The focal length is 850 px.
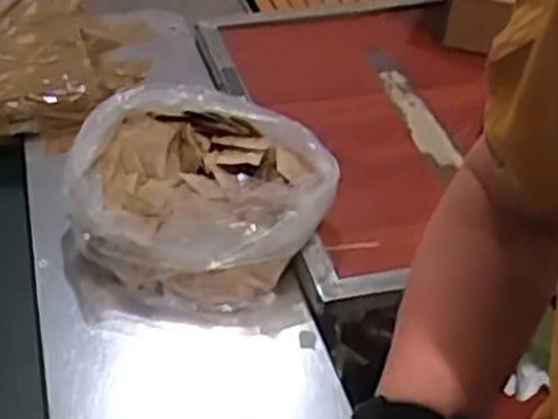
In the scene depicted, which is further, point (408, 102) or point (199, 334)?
point (408, 102)

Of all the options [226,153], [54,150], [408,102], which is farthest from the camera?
[408,102]

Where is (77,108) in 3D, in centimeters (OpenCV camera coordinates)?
(-26.9, -13.5, 112.0)

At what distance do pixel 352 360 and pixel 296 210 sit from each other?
0.408 meters

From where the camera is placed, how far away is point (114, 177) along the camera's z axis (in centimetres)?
90.1

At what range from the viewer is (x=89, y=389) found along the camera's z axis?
0.819 metres

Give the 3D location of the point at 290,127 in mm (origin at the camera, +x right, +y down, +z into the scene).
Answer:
(13, -94, 982)

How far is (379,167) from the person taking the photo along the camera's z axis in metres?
1.056

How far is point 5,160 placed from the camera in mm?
1109

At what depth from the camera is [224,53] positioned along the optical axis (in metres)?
1.287

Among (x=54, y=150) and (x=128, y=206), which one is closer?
(x=128, y=206)

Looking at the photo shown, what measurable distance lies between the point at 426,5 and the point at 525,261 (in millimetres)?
980

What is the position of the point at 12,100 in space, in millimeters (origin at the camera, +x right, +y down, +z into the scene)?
(-343, -141, 1075)

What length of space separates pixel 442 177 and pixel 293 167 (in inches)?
8.14

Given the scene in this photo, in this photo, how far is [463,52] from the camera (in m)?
1.278

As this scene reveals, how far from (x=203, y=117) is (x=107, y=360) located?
0.290 metres

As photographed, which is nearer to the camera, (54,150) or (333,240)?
(333,240)

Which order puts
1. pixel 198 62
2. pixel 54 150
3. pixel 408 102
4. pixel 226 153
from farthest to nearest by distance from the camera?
pixel 198 62 > pixel 408 102 > pixel 54 150 > pixel 226 153

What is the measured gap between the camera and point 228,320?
88.7cm

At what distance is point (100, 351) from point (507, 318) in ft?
1.710

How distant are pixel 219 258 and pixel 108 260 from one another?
0.125 m

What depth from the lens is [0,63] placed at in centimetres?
111.9

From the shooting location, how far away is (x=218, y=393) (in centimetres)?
83.4
